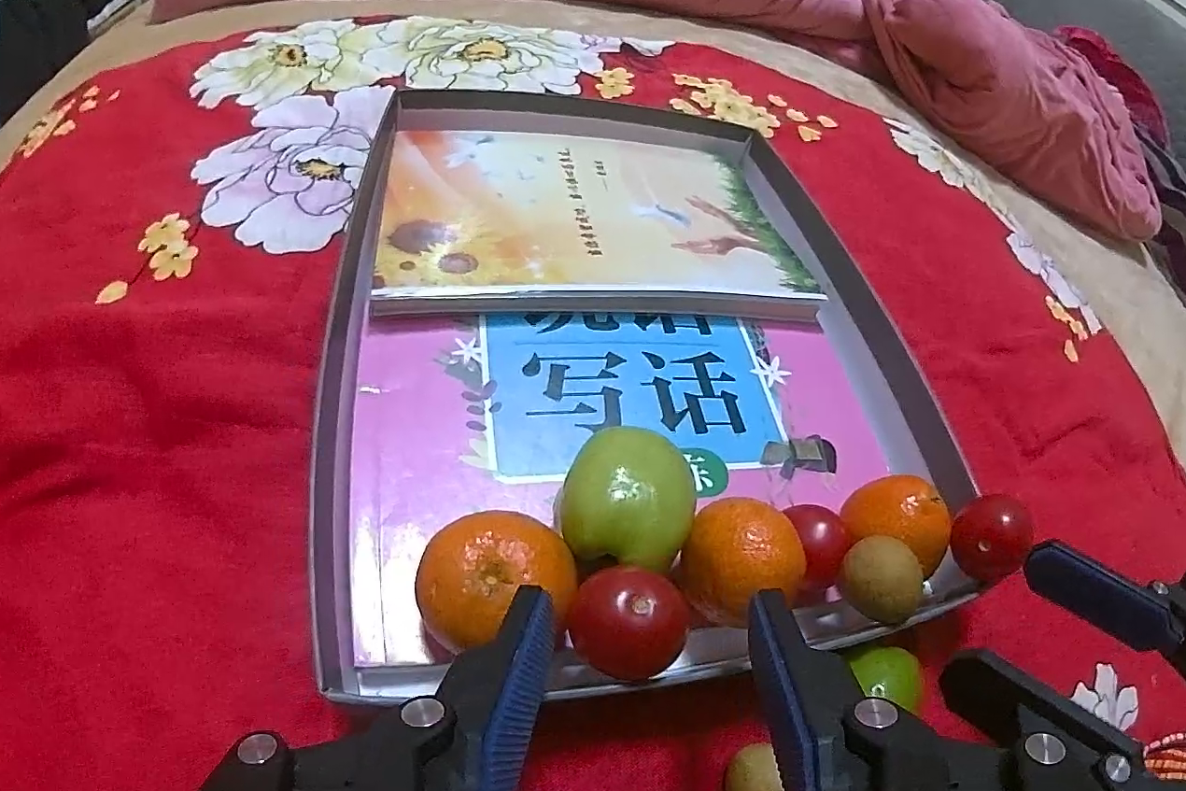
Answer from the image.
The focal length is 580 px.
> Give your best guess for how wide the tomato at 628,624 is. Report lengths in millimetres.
My estimate is 27 mm.
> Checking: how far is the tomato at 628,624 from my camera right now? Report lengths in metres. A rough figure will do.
About 0.12 m from the camera.
